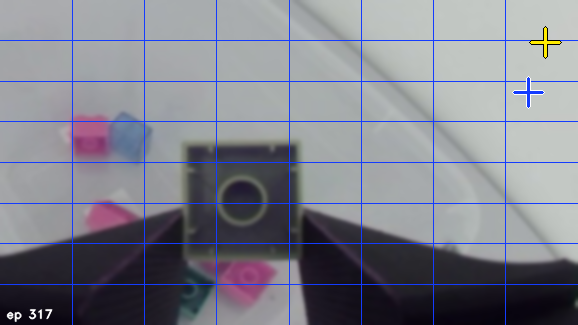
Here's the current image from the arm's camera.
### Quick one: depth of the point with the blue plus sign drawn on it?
~39.6 cm

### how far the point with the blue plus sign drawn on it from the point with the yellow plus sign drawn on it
~6.5 cm

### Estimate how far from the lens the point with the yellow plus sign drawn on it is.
~35.4 cm

